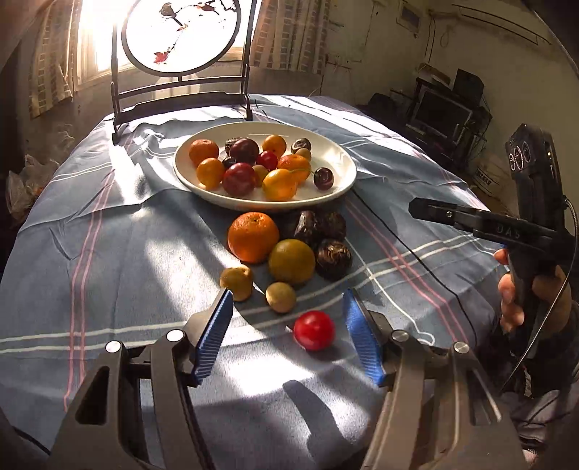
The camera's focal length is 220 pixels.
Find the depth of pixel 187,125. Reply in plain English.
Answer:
Along the camera's viewing axis, pixel 187,125 is 442 millimetres out.
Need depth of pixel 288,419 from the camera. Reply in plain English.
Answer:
The depth of pixel 288,419 is 100 millimetres.
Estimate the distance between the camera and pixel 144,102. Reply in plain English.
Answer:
From the lens, pixel 144,102 is about 396 millimetres away.
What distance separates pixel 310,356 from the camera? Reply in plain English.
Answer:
Judging by eye, pixel 310,356 is 143 millimetres from the camera.
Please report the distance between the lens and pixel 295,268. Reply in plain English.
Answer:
The range from the camera to pixel 295,268 is 170 millimetres.
